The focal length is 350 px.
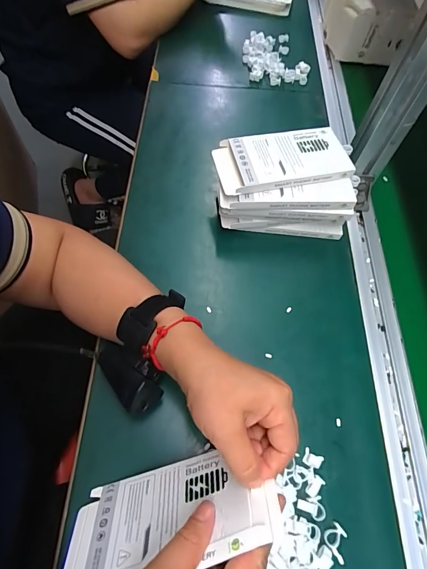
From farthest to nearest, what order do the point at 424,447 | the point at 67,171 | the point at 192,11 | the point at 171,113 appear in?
the point at 67,171
the point at 192,11
the point at 171,113
the point at 424,447

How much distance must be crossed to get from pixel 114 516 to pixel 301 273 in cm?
30.9

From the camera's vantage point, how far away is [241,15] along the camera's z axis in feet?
2.23

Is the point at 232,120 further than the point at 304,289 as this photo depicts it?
Yes

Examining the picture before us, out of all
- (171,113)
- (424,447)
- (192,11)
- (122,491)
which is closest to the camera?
(122,491)

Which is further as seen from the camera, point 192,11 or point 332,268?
point 192,11

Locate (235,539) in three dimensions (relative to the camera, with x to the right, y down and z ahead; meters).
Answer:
(0.014, 0.167, 0.240)

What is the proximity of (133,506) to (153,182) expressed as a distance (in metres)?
0.36

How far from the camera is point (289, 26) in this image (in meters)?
0.64

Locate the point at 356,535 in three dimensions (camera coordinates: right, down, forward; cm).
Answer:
(12.4, 21.6, 31.6)

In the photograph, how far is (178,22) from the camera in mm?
657

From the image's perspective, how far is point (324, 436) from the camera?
351 mm

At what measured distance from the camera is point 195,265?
0.42 m

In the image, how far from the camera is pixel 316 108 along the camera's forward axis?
1.791ft

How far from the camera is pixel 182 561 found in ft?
0.75

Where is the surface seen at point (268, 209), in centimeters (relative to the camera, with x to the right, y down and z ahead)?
(6.3, -8.8, 39.7)

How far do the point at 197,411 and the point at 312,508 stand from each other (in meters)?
0.16

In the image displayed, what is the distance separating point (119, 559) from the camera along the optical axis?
0.872 feet

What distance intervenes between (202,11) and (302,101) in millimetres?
323

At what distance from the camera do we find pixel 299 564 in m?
0.30

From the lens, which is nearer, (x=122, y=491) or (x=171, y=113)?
(x=122, y=491)

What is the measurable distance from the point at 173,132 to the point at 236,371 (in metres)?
0.39

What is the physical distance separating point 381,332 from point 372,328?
0.01 m
